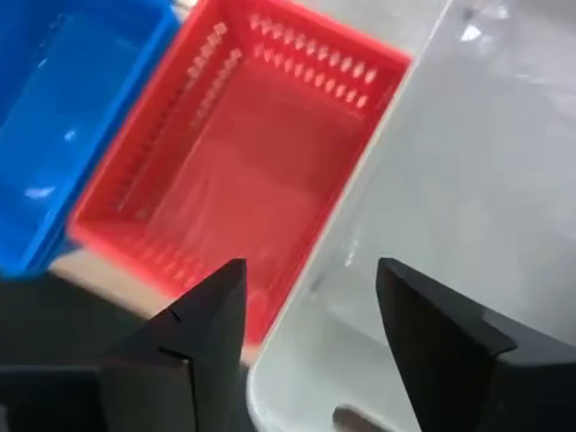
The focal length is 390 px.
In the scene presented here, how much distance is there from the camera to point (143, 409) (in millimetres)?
44

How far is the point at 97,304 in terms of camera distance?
0.299 m

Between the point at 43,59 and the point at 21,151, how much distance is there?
0.081 m

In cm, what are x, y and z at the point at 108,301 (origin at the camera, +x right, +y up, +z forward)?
(-13.8, -6.6, 29.8)

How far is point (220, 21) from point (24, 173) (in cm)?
20.4

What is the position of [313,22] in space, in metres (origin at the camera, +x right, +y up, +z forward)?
(0.015, 0.109, 0.218)

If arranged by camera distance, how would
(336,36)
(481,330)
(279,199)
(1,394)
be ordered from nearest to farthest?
1. (1,394)
2. (481,330)
3. (336,36)
4. (279,199)

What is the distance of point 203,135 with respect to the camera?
0.296 meters

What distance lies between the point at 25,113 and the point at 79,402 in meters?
0.365

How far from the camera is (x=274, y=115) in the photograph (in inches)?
11.53

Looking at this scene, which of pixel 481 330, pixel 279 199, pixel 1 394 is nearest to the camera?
pixel 1 394

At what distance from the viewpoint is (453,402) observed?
0.070 m

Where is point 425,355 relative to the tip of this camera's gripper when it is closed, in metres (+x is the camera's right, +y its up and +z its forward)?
(0.018, -0.010, -0.030)

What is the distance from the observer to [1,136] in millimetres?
322

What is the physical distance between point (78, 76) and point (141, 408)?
34.7 cm

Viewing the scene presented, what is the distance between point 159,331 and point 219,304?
1.4 centimetres

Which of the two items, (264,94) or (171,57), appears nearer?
(171,57)

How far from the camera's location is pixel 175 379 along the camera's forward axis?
55 millimetres

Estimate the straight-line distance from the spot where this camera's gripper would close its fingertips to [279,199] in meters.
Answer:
0.182

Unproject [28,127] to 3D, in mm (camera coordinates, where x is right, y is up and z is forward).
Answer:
(-216, 73, 320)

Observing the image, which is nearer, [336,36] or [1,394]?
[1,394]

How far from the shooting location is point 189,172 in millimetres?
296

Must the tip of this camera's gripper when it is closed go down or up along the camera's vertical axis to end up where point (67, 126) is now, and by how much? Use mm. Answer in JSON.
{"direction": "up", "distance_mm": 91}

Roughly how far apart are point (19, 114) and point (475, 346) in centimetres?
38.0

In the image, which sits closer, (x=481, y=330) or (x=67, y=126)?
(x=481, y=330)

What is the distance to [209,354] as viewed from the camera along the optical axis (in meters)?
0.070

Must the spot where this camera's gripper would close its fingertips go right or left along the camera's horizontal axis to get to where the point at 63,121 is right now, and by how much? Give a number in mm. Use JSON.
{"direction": "left", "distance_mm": 194}
